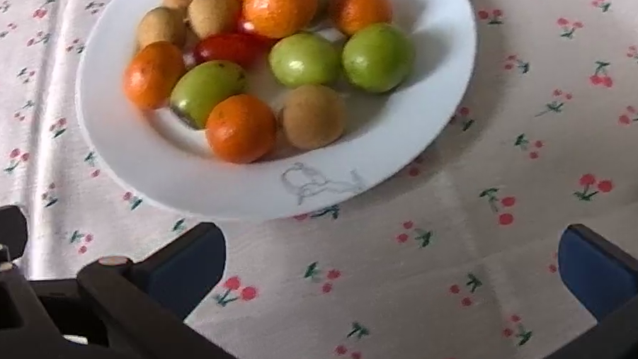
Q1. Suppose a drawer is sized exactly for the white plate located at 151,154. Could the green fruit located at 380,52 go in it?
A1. yes

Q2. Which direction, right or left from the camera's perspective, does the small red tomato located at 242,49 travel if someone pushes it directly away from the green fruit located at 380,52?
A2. left

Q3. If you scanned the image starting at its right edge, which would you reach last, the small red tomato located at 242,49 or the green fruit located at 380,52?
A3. the small red tomato

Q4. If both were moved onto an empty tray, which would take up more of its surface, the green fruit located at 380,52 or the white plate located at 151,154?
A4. the white plate

